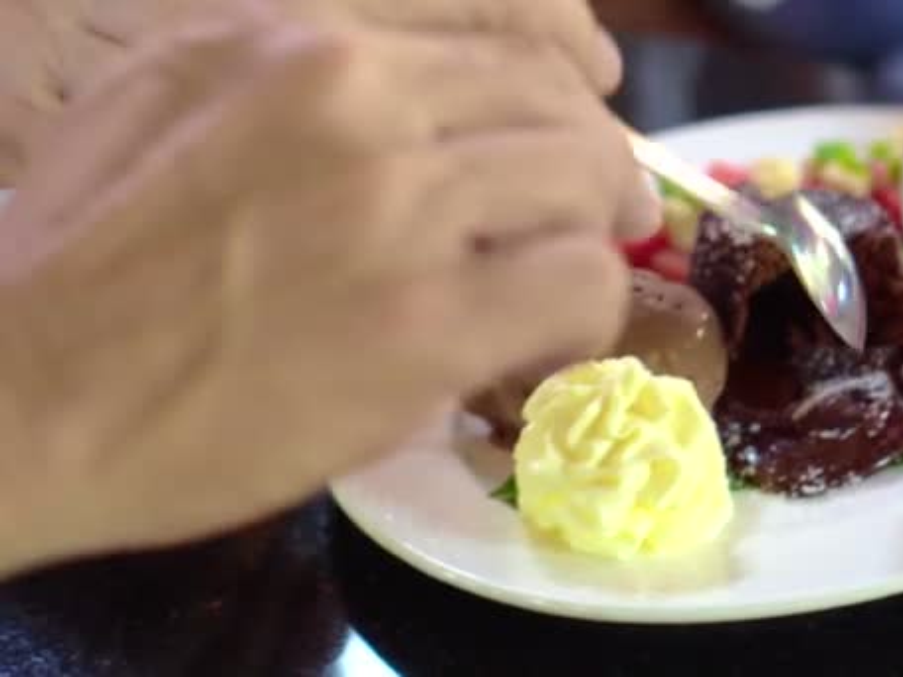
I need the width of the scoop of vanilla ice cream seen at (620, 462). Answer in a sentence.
The scoop of vanilla ice cream seen at (620, 462) measures 55 mm across.
